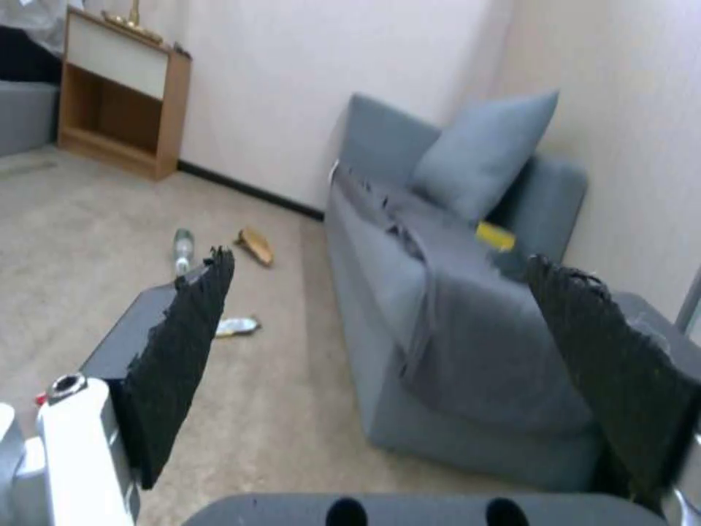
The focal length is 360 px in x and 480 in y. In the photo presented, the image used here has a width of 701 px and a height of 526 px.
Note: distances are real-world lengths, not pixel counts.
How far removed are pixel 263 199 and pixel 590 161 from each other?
153.8cm

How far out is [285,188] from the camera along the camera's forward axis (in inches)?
79.02

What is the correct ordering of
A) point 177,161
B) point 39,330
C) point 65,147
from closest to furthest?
point 39,330 → point 65,147 → point 177,161

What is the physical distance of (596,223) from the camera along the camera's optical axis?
1199 millimetres

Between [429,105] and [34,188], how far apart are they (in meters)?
1.78

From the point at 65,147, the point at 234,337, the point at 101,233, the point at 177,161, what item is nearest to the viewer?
the point at 234,337

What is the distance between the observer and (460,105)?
2.04 m

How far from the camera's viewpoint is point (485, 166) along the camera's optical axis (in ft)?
4.41

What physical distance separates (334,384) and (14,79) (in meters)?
1.45

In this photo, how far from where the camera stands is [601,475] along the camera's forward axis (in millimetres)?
700

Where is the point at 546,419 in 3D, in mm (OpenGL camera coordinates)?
(365, -217, -659)

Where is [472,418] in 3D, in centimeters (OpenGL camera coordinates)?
(21.8, -20.8, -63.5)

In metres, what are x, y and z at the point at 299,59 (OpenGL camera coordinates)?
(-0.277, 0.817, -1.881)

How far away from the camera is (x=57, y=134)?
1506 mm

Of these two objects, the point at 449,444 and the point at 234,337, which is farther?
the point at 234,337

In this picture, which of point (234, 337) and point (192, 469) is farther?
point (234, 337)

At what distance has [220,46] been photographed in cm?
181.9

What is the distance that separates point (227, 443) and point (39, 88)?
4.807 ft

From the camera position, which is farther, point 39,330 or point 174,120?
point 174,120

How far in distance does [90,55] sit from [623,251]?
2040mm

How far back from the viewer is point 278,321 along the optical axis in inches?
38.47

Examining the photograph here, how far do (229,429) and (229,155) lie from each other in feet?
5.05

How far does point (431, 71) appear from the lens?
6.493 feet
